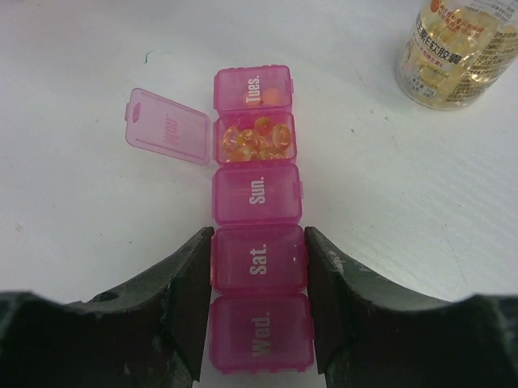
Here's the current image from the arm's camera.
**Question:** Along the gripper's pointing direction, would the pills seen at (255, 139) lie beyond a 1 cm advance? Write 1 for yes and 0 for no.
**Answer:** 1

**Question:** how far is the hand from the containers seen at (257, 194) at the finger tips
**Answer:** About 2.1 cm

